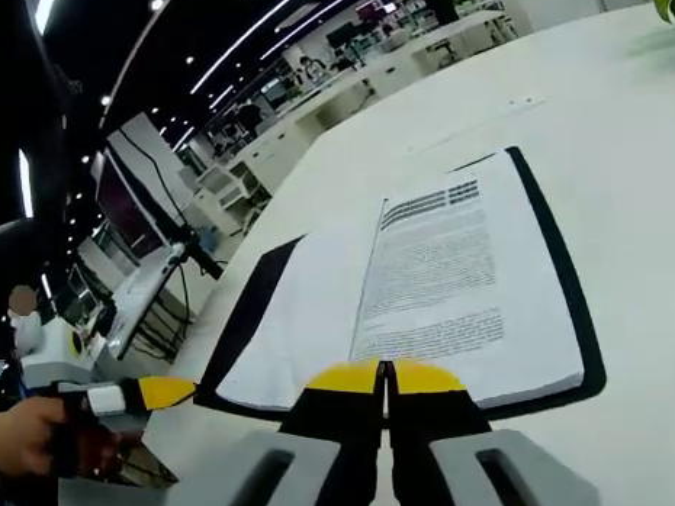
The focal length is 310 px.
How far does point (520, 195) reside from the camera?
0.858ft

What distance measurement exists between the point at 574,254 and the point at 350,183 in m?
0.447

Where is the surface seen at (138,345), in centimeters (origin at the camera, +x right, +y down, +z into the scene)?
(-121.5, 57.3, 151.0)

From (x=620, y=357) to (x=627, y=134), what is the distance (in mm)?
264

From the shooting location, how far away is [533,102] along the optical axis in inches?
14.75

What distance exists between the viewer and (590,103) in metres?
0.280

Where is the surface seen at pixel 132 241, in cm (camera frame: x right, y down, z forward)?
(-52.6, -1.8, 65.7)

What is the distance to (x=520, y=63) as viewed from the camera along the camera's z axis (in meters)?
0.525

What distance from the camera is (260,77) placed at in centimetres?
513.1

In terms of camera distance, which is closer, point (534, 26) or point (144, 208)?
point (144, 208)

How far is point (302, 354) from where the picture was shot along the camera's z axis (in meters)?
0.309

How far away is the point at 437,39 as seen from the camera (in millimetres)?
1818

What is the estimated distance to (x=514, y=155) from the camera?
0.316 m

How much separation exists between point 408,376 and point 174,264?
21.69 inches

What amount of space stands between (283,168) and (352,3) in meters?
5.016

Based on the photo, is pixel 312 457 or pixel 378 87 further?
pixel 378 87

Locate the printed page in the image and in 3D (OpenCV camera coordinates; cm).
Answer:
[433,273], at (8.6, 1.9, 26.8)

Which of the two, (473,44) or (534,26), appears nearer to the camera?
(534,26)
